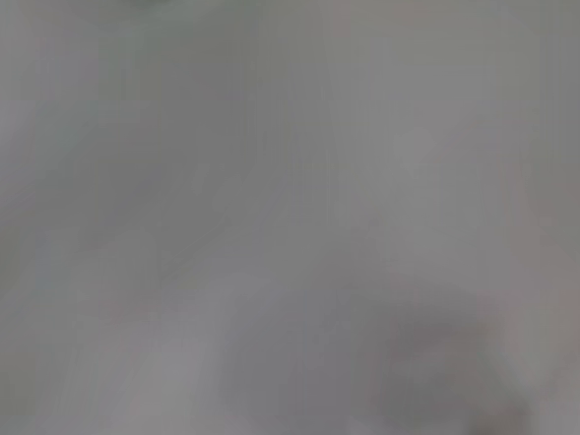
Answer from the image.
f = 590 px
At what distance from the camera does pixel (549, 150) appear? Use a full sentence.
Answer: Pixel (549, 150) is at a depth of 20.8 cm.
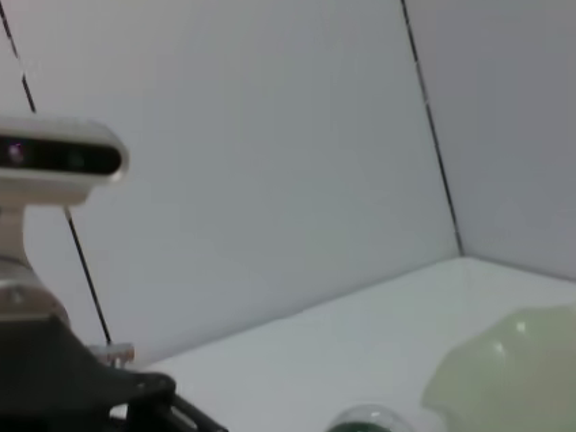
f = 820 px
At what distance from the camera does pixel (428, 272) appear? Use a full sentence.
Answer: Pixel (428, 272) is at a depth of 91.0 cm.
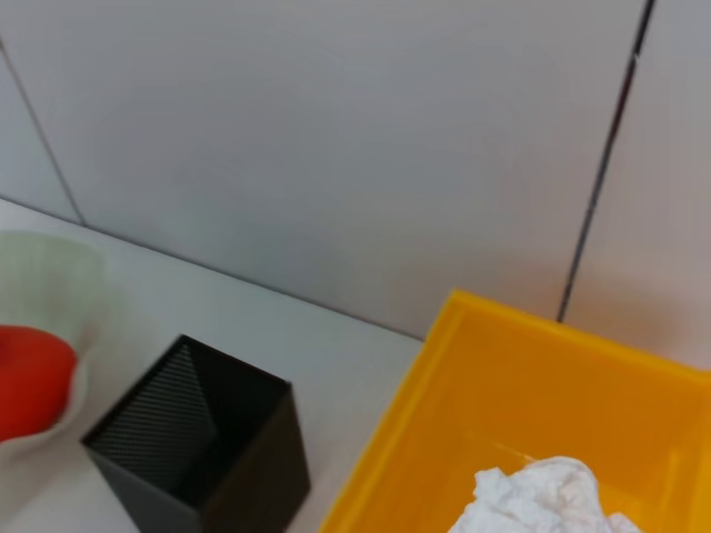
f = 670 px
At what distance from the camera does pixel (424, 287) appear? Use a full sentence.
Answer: Pixel (424, 287) is at a depth of 43.5 cm.
